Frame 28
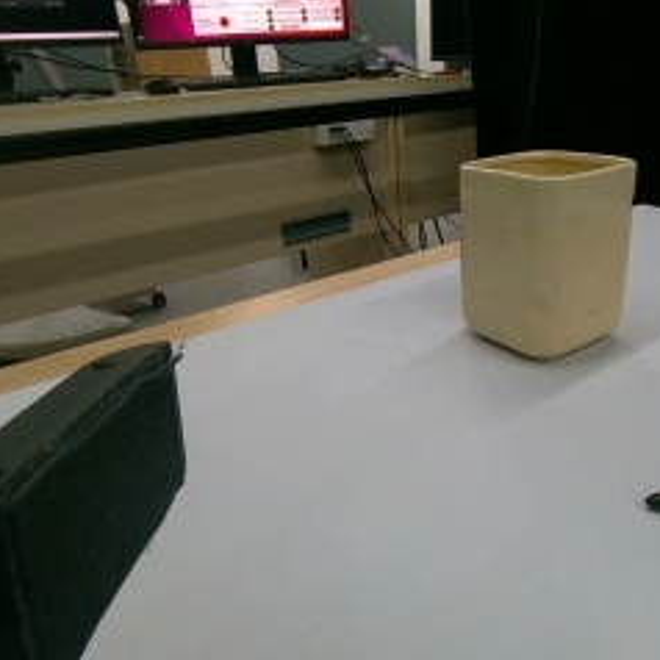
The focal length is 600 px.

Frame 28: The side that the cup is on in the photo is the right.
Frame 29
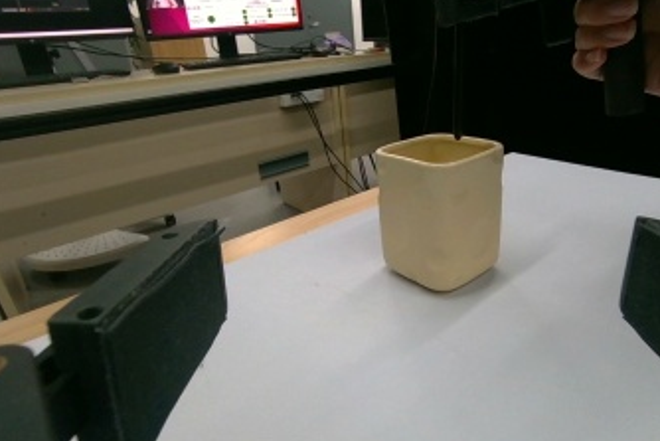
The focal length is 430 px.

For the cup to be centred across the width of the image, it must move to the left.
